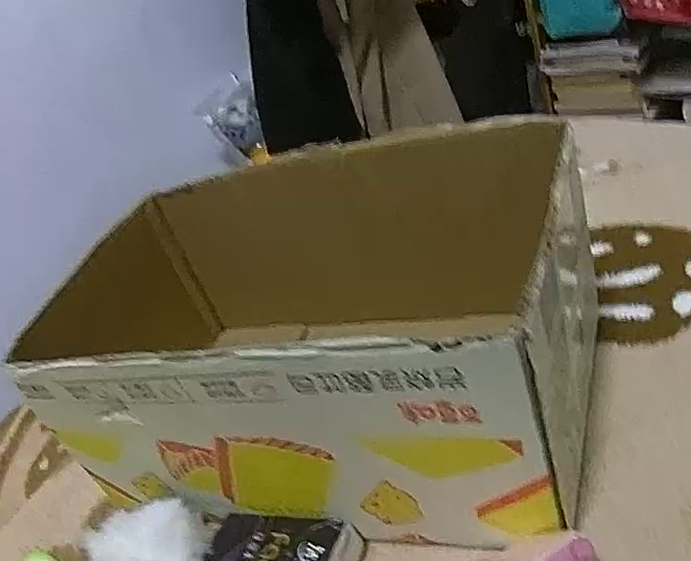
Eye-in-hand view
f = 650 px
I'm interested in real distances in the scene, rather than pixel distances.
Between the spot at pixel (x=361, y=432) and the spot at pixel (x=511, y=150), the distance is fifteen centimetres.
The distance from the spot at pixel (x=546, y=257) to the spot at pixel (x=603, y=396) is twelve centimetres.
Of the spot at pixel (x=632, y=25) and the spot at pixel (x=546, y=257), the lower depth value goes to the spot at pixel (x=546, y=257).
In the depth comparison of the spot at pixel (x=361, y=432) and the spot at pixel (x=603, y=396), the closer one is the spot at pixel (x=361, y=432).
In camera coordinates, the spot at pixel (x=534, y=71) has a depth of one hundred twenty centimetres.
